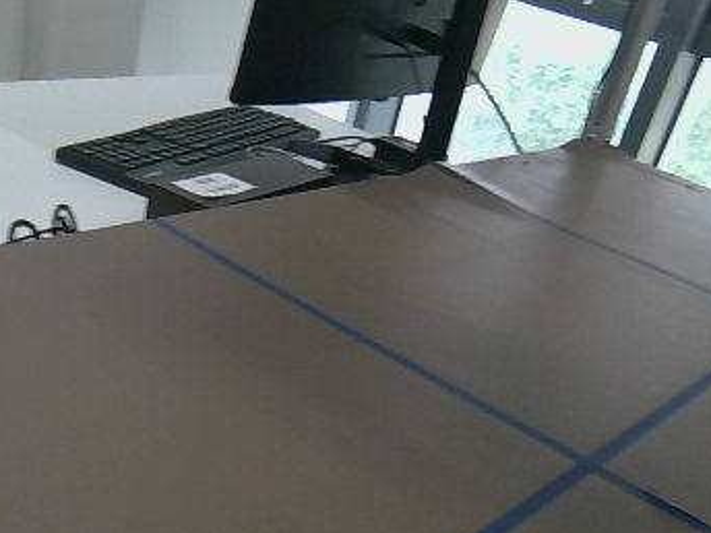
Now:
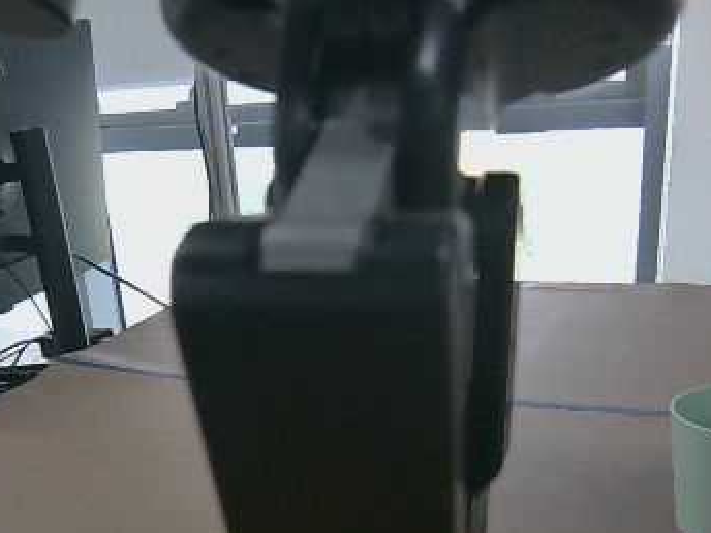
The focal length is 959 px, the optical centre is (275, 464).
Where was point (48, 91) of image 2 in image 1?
out of view
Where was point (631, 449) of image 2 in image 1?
out of view
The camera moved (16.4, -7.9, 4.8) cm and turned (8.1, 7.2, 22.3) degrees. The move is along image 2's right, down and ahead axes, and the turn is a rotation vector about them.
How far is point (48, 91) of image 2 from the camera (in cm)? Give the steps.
In image 1: out of view, so can't triangulate
Depth ≈ 117.9 cm
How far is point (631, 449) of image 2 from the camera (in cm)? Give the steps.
In image 1: out of view, so can't triangulate
Depth ≈ 72.1 cm
